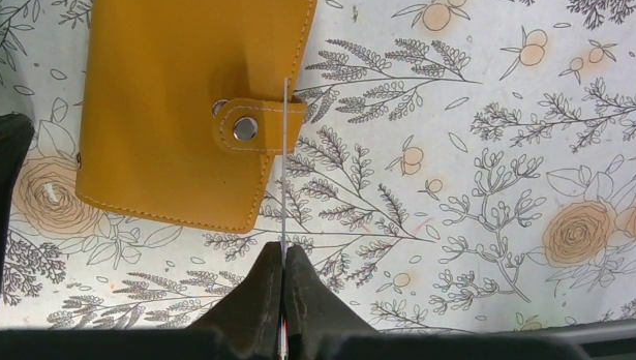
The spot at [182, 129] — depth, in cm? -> About 17 cm.
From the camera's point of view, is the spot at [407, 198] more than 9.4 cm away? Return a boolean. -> True
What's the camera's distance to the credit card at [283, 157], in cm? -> About 19 cm.
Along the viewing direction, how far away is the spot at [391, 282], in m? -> About 0.24 m.
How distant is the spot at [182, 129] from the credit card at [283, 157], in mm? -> About 42 mm.
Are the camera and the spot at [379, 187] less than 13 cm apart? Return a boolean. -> False
